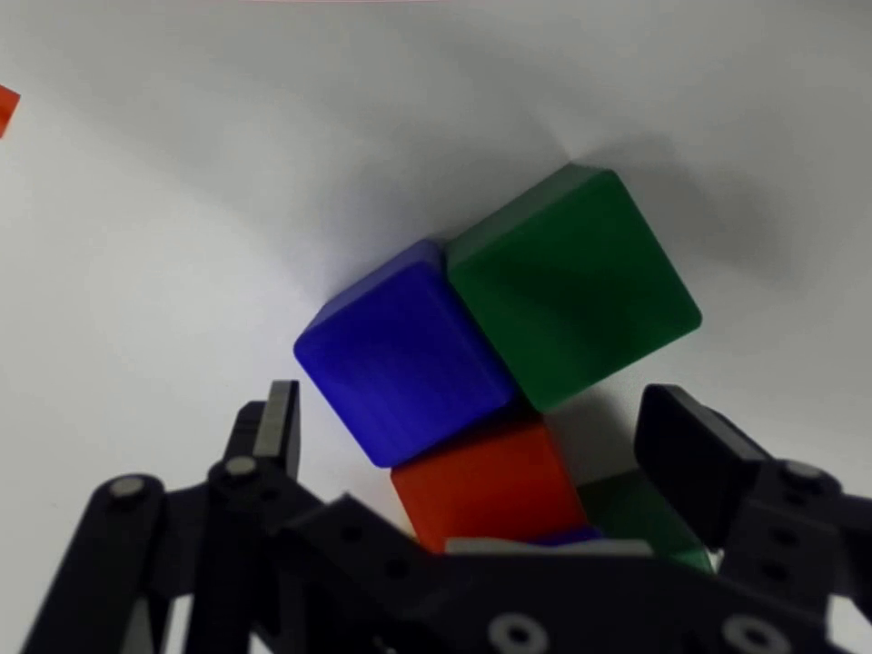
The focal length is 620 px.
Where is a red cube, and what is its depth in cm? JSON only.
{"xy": [490, 480], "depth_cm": 18.5}
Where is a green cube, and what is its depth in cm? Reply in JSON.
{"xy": [580, 290], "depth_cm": 16.7}
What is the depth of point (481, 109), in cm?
20.5
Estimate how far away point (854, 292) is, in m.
0.204
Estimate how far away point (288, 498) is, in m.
0.107
